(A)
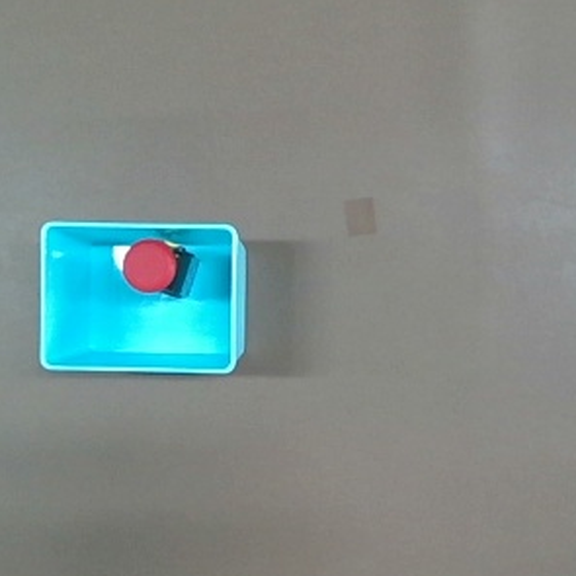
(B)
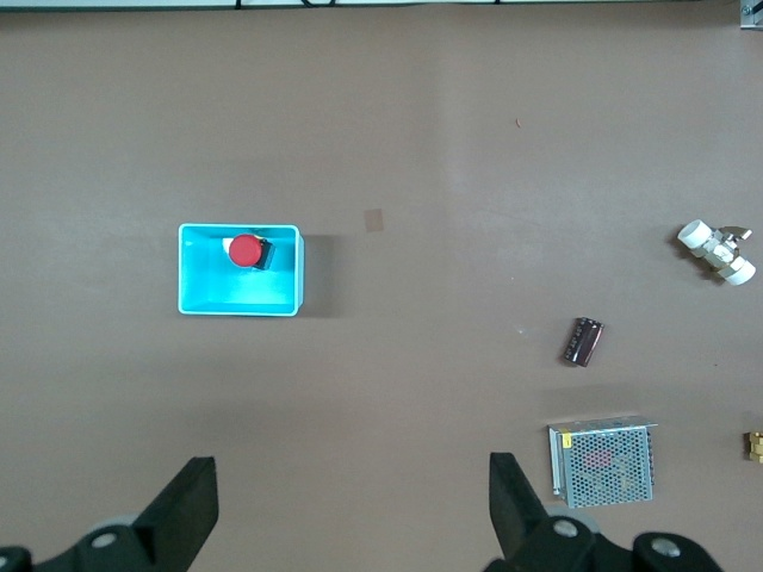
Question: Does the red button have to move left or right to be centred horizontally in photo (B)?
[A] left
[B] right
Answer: B

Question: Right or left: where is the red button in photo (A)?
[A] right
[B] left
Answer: B

